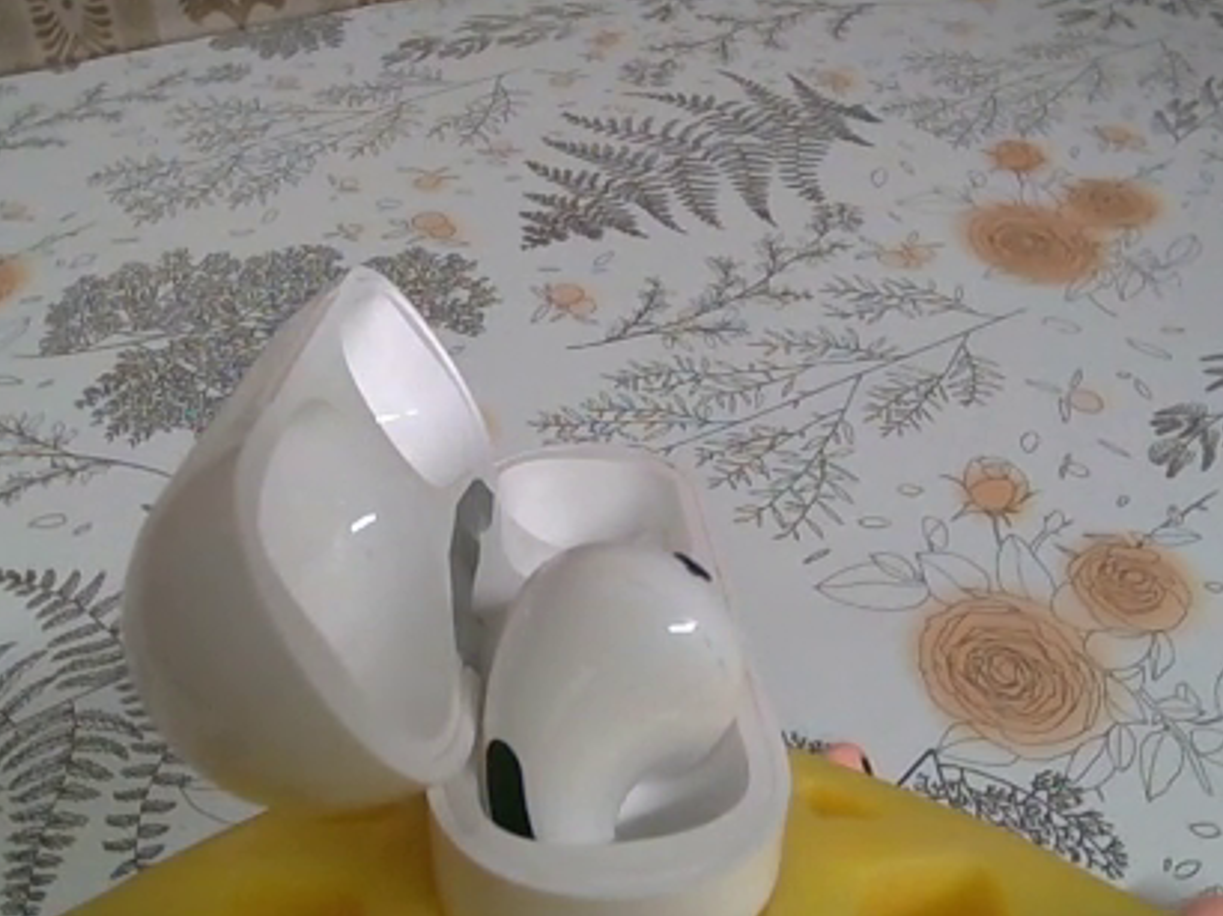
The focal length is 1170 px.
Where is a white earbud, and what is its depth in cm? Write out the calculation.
Pixel: (615, 681)
Endpoints: (493, 668), (730, 727)
Apparent size = sqrt((730 - 493)^2 + (727 - 668)^2) = 244 px
True size: about 1.5 cm
Distance = focal length * true size / apparent size = 1170 * 1.5 / 244 = 7.2 cm
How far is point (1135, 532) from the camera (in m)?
0.281
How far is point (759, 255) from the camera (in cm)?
36.9
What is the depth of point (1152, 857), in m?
0.219
